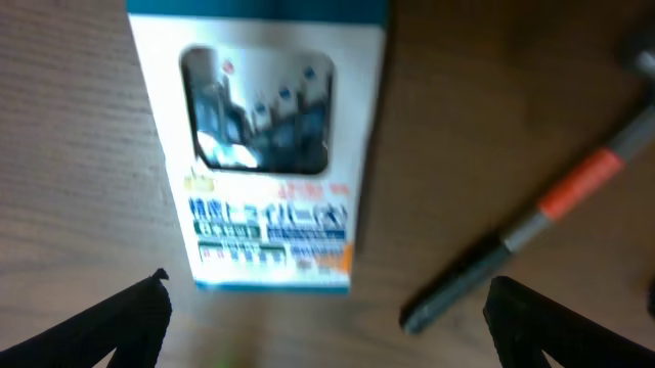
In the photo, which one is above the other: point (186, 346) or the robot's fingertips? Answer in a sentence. In the photo, the robot's fingertips are above point (186, 346).
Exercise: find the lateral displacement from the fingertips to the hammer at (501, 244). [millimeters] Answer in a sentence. The sideways correction needed to align the end effector with the hammer at (501, 244) is 90 millimeters right.
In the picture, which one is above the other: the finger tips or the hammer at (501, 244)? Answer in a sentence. The hammer at (501, 244) appears above the finger tips in the picture.
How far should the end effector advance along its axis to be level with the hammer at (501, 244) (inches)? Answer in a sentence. Looking down the gripper's axis, the fingertips are behind the hammer at (501, 244) by 2.7 inches.
